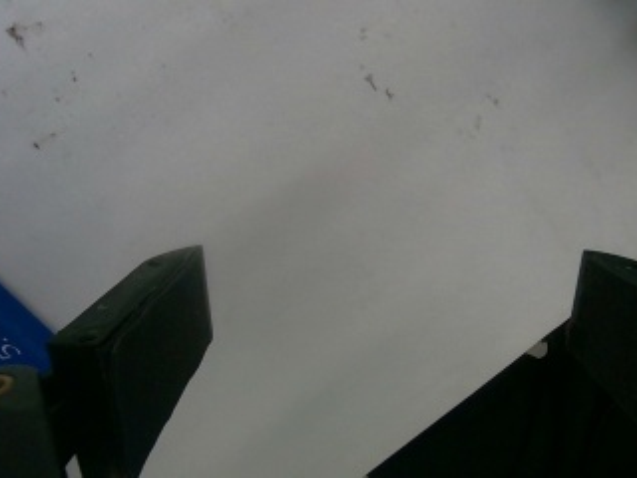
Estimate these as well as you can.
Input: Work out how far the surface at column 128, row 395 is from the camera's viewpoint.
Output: 2.6 in
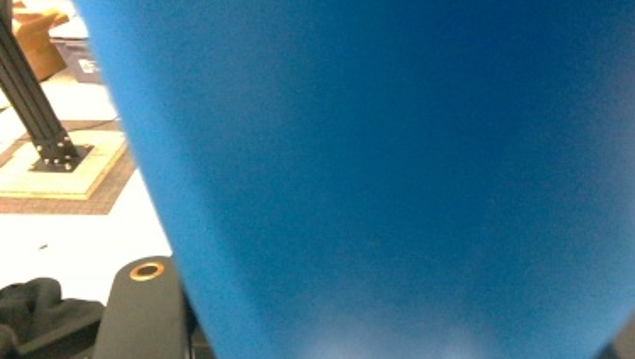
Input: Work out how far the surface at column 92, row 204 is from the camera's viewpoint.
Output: 48.2 in
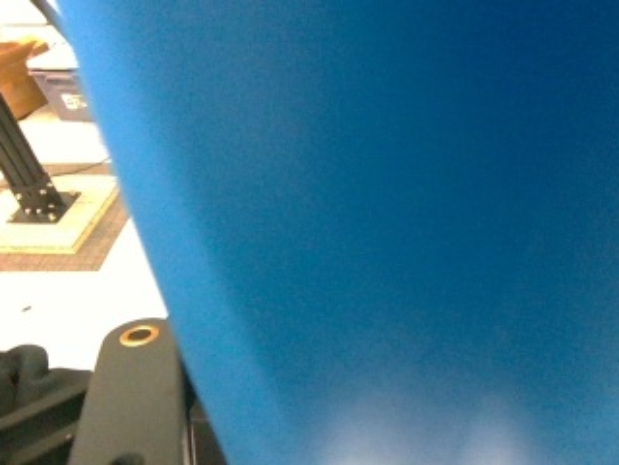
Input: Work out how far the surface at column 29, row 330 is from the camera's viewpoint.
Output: 42.3 in
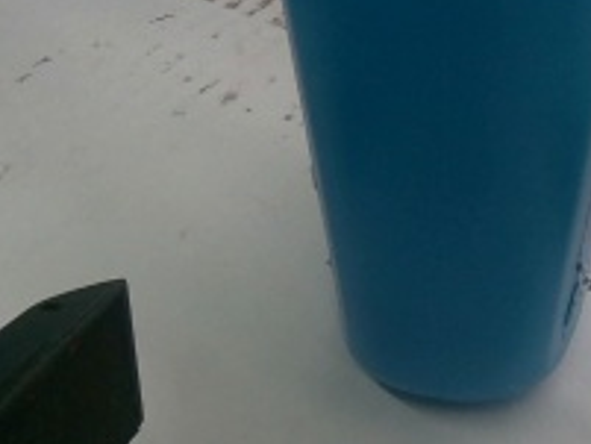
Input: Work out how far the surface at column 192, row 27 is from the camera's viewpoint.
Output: 9.4 in
